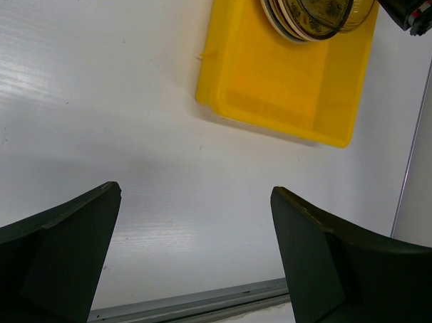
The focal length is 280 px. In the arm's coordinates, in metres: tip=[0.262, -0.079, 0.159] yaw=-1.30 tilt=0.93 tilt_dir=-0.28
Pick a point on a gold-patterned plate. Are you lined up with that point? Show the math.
Gold-patterned plate: at (313, 7)
Spot straight below the gripper: (110, 158)
Error right in the image ≈ 0.241 m
Error up in the image ≈ 0.179 m
Image right, in the arm's axes = (cos(yaw), sin(yaw)) = (cos(-1.30), sin(-1.30)) = (0.267, -0.964)
Image up, in the arm's axes = (-sin(yaw), cos(yaw)) = (0.964, 0.267)
Move = error right × image right + error up × image up = 0.241 × (0.267, -0.964) + 0.179 × (0.964, 0.267) = (0.237, -0.185) m
Target = tip + move = (0.262, -0.079) + (0.237, -0.185) = (0.499, -0.264) m
Distance to move = √(0.237² + (-0.185)²) = 0.301 m
Lined up (within 0.02 m)? 0.301 ≥ 0.02, so no
